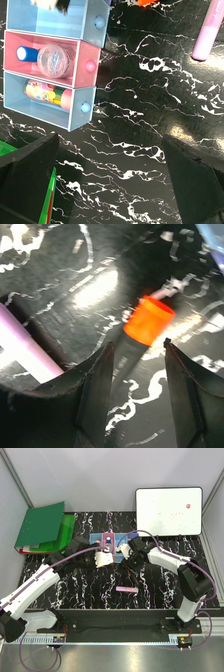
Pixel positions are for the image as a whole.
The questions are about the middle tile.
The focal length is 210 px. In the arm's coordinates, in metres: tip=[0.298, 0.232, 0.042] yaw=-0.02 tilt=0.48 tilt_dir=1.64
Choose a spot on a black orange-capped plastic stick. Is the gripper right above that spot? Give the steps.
Black orange-capped plastic stick: pixel (148, 321)
Spot straight below the gripper: (139, 338)
Error right in the picture ~ 0.007 m
Error up in the picture ~ 0.015 m
Picture right, in the arm's axes = (cos(yaw), sin(yaw)) = (cos(-0.02), sin(-0.02)) = (1.000, -0.020)
Picture up, in the arm's axes = (-sin(yaw), cos(yaw)) = (0.020, 1.000)
Move = error right * picture right + error up * picture up = 0.007 * (1.000, -0.020) + 0.015 * (0.020, 1.000) = (0.007, 0.015) m
Target = tip + move = (0.298, 0.232) + (0.007, 0.015) = (0.305, 0.247) m
Distance to move = sqrt(0.007**2 + 0.015**2) = 0.017 m
Lined up (within 0.02 m)? 0.017 < 0.02, so yes
